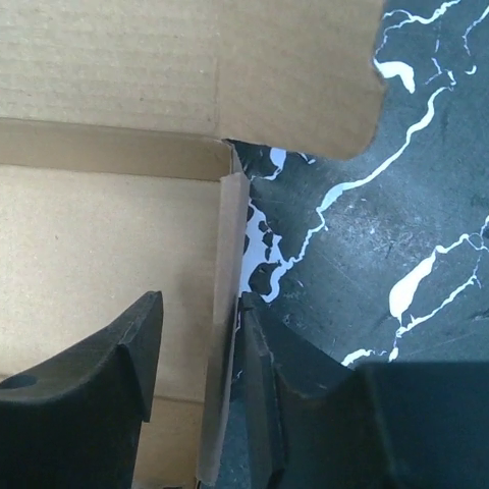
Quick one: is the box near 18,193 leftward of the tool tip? yes
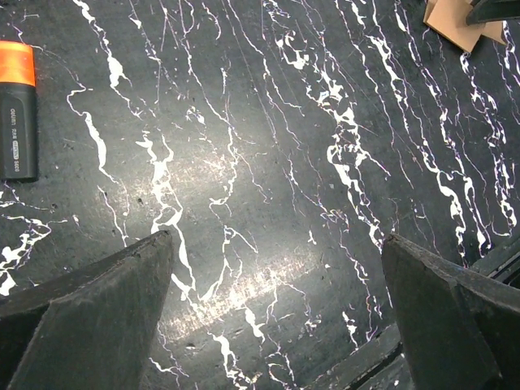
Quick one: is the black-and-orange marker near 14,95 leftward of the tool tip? yes
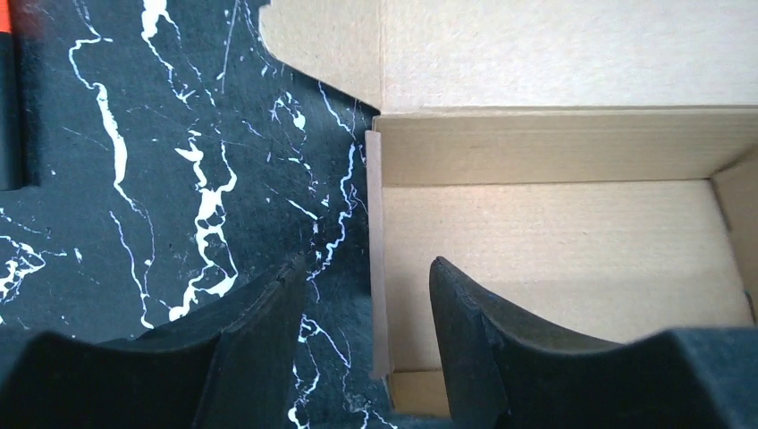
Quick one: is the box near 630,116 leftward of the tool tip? no
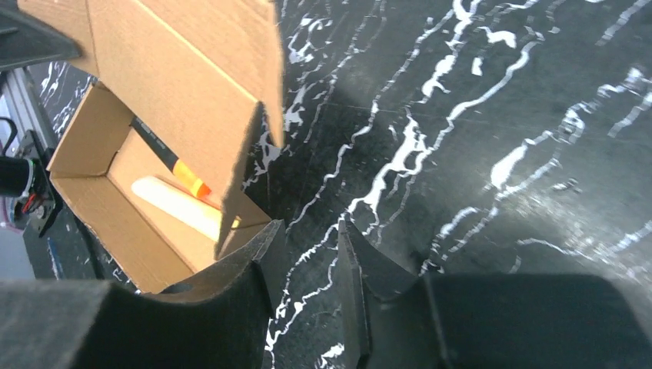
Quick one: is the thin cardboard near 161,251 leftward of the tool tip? yes
